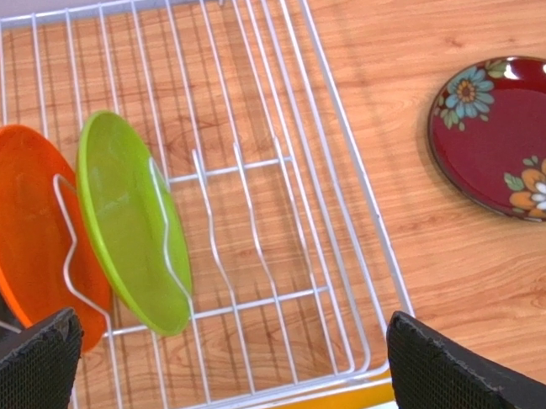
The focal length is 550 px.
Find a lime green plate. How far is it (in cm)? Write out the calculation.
Location: (121, 183)
Endpoints: (95, 112), (169, 334)
Apparent size = sqrt((169 - 95)**2 + (334 - 112)**2) = 234 px
Real size ~ 13.9 cm
Distance from the camera = focal length * real size / apparent size = 550 * 13.9 / 234 = 32.7 cm
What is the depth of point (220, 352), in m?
0.406
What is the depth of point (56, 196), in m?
0.352
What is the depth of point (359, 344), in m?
0.410
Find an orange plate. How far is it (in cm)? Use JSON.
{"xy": [20, 215], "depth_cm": 31.7}
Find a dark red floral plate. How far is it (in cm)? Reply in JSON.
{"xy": [514, 99], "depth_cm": 47.9}
